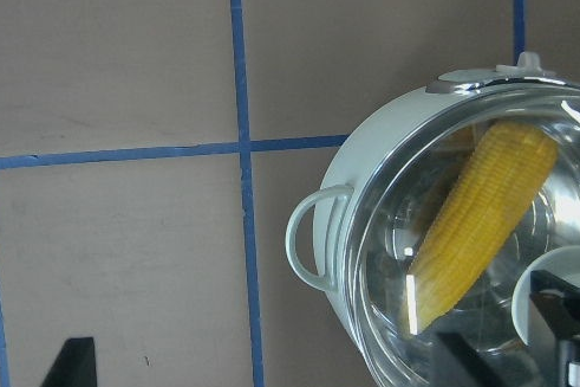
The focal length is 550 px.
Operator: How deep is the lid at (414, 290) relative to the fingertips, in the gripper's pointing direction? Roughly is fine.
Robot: Approximately 247 millimetres.
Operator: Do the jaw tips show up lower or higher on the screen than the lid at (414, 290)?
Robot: In the photo, the jaw tips appear lower than the lid at (414, 290).
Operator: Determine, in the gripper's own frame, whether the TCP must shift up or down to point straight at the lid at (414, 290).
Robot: The gripper should go down.
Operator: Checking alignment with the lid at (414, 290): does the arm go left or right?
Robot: It's right for the lid at (414, 290).
